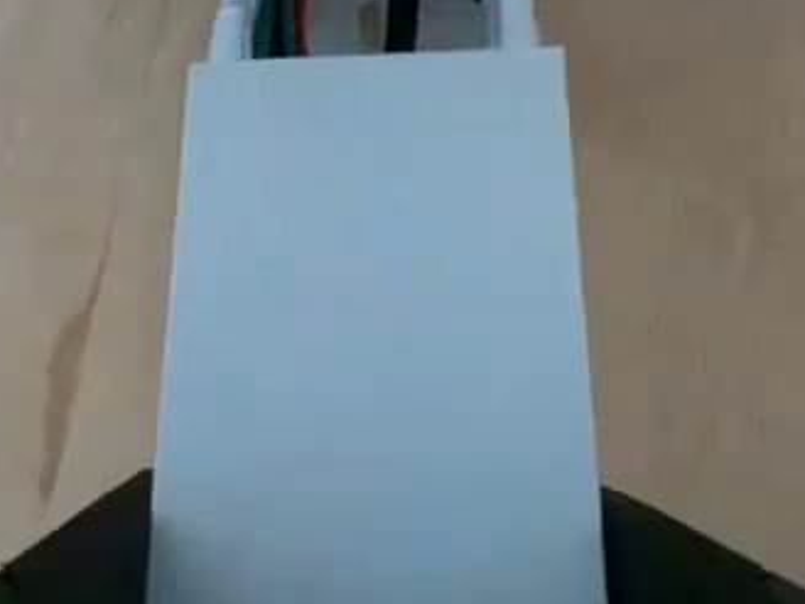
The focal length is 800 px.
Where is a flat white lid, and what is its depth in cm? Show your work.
Position in the image: (371, 310)
Edges: (160, 437), (592, 437)
Size in the image = 592 − 160 = 432 px
True size ≈ 4.6 cm
Distance from the camera = focal length × true size / size in the image = 800 × 4.6 / 432 = 8.5 cm
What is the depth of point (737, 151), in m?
0.138
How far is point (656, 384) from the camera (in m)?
0.128
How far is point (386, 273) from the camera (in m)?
0.090
